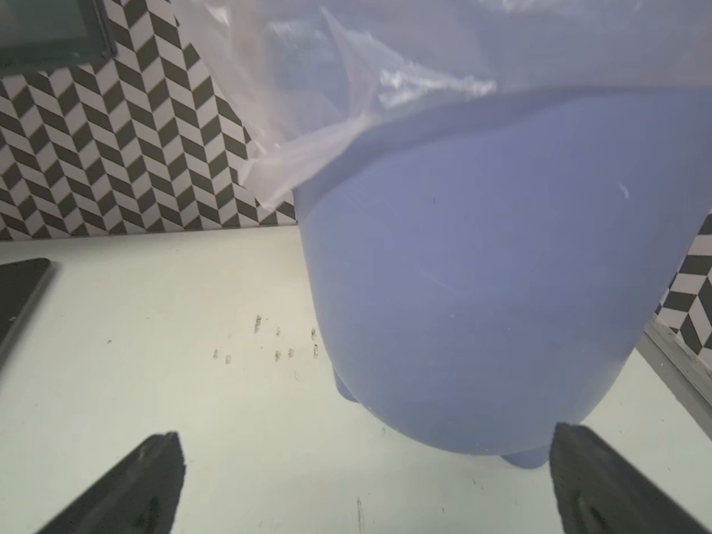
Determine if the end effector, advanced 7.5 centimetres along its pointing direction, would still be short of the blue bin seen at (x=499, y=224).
nope

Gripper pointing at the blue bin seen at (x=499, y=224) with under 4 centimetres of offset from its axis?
nope

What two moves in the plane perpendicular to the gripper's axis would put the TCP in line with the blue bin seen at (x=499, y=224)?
right: 4.5 centimetres and up: 3.6 centimetres

